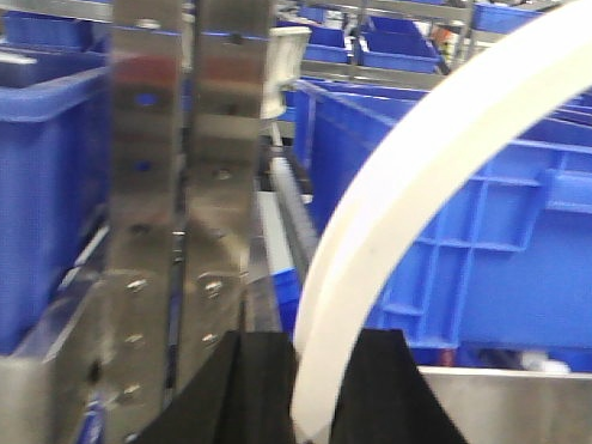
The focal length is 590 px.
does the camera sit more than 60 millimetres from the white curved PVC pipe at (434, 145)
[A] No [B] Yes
B
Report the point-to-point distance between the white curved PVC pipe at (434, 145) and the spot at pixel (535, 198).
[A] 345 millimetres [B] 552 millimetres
A
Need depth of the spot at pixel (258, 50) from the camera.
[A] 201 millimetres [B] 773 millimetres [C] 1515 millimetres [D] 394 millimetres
D
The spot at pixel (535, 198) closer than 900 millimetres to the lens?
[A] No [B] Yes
B
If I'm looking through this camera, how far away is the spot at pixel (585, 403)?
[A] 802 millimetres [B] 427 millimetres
B
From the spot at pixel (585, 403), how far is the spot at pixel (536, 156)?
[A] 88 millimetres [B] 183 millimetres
B
